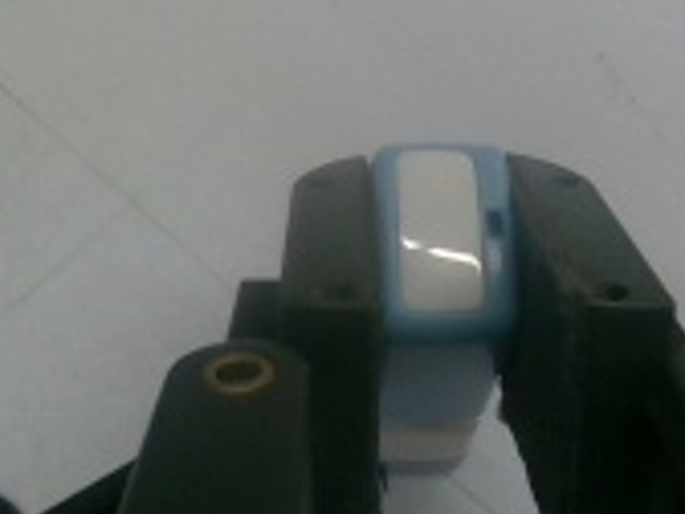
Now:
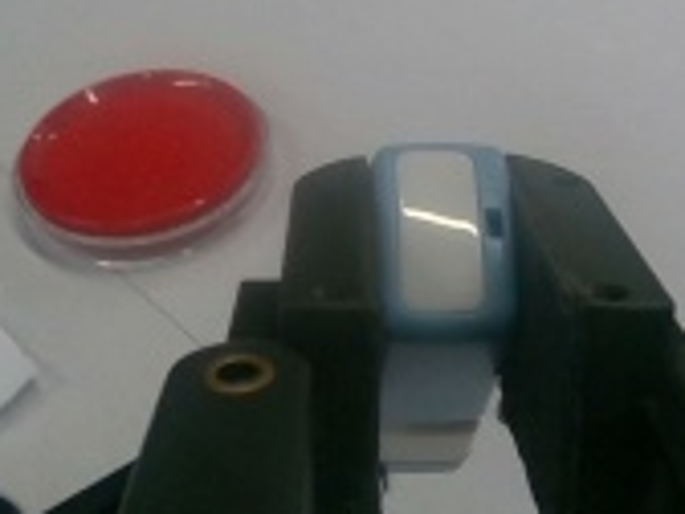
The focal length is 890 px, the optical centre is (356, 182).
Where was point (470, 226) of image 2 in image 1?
moved
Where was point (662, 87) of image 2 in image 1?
out of view
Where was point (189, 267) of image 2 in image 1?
out of view
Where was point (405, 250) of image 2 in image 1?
moved
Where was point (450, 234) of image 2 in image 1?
moved
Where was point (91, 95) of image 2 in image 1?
out of view
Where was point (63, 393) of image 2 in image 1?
out of view
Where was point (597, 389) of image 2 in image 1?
on the gripper
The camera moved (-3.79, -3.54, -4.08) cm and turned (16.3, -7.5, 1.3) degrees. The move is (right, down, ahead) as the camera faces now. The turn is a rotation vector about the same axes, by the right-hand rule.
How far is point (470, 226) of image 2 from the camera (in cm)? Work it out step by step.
Match in image 1: it moved, so can't triangulate
Depth by eye ≈ 9.2 cm
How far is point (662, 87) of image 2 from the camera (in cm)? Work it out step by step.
Match in image 1: out of view, so can't triangulate
Depth by eye ≈ 31.0 cm
